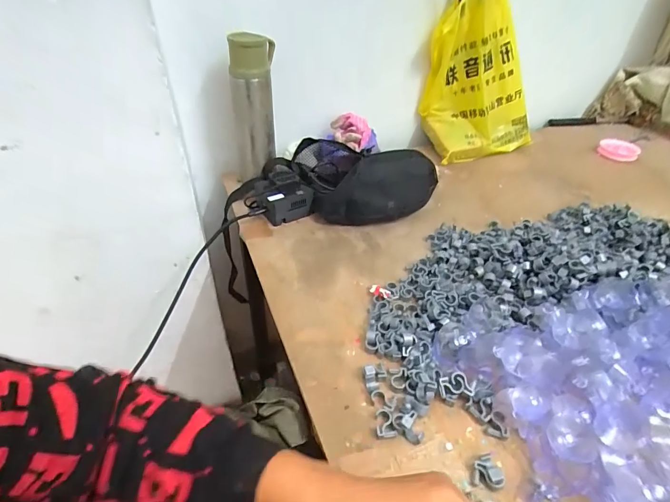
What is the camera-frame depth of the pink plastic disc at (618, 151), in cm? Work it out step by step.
Opposite edges: (598, 145), (639, 154)
True size parallel to the image plane ≈ 9.9 cm
Apparent size = √((639 − 598)² + (154 − 145)²) = 42 px
Focal length ≈ 380 px
Depth = focal length × true size ÷ apparent size = 380 × 9.9 ÷ 42 = 89.6 cm
